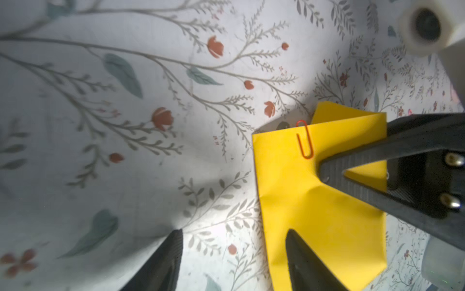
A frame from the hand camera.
Q: Along the approach direction, how far must the gripper still advance to reach the orange paperclip at pixel x=305, y=141?
A: 0.047 m
Q: how much do we shift the wrist sideways to center the fingers on the orange paperclip at pixel x=305, y=141
A: Right by 0.054 m
Q: How far from the tips of my gripper is the yellow document at pixel x=326, y=221?
A: 0.085 m
